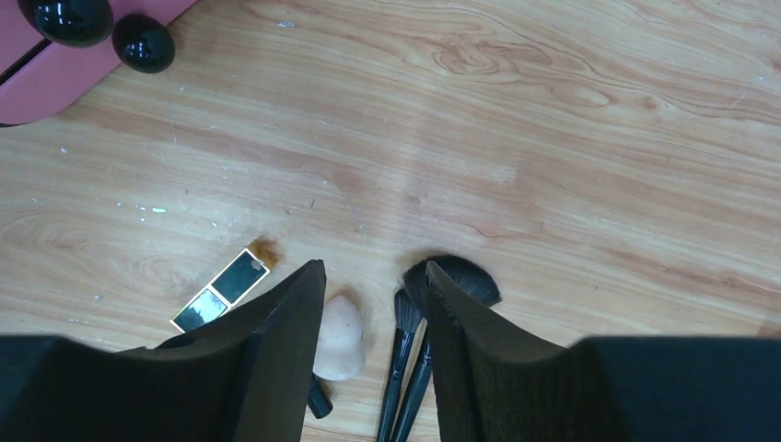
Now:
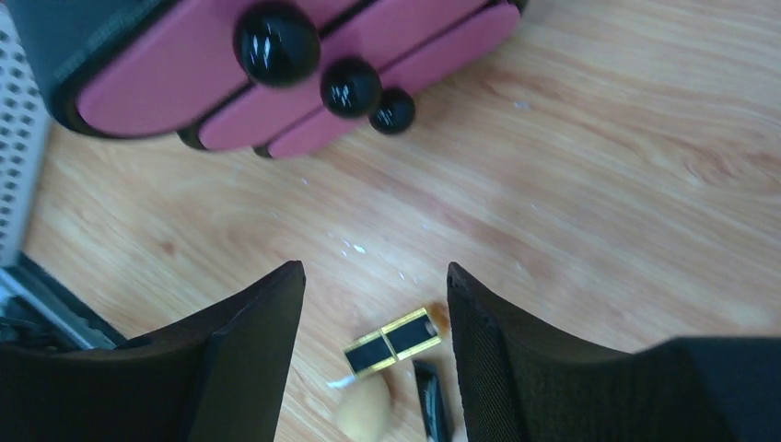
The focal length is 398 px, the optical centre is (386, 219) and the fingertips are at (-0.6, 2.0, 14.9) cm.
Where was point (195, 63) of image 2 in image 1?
out of view
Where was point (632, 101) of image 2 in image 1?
[381, 9]
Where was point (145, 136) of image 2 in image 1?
out of view
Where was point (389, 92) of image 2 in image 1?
[130, 18]
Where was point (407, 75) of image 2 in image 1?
[154, 2]
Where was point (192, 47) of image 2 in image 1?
out of view
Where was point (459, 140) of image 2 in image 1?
[234, 70]
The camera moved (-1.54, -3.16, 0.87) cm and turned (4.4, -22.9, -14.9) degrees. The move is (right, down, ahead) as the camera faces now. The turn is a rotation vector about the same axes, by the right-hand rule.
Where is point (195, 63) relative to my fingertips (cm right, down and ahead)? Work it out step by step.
Same point in image 1: out of view, so can't triangulate
Depth ≈ 15.3 cm
Right of the camera = (x − centre x) × depth ÷ focal length = (195 − 386) × 15.3 ÷ 398 = -7.3 cm
Down from the camera = (y − centre y) × depth ÷ focal length = (63 − 219) × 15.3 ÷ 398 = -6.0 cm
From the fingertips = (right, down, depth) − fingertips = (-7.3, -6.0, 15.3) − (-0.6, 2.0, 14.9) = (-6.7, -8.0, 0.4) cm
Between the fingers? no
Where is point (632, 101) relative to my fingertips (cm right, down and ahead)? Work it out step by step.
Same point in image 1: (381, 9)
Lens distortion: small
Corrected for the turn = (381, 9) rotated by (-4.4, 22.9, 14.9) degrees = (600, 55)
Disparity in y = 55 − 101 = -46 px
Pixels from centre = 55 − 219 = -164 px
Depth = (focal length × move down − pixels from centre × move ahead) ÷ disparity = (398 × (-3.16) − (-164) × 0.87) ÷ (-46) = (-1257.68 − (-142.68)) ÷ (-46) = -1115 ÷ (-46) = 24.2 cm
Right of the camera ≈ 15.1 cm
Down from the camera ≈ -7.3 cm
From the fingertips = (right, down, depth) − fingertips = (15.1, -7.3, 24.2) − (-0.6, 2.0, 14.9) = (15.7, -9.3, 9.3) cm
Between the fingers? no
